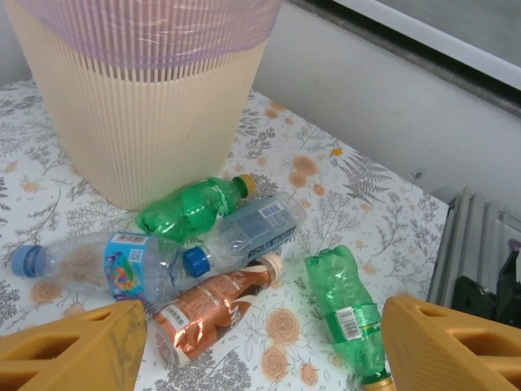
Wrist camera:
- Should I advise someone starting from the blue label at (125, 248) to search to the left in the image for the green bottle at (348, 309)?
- no
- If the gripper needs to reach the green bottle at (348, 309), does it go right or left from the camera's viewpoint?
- right
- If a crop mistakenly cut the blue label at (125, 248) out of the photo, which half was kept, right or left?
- right
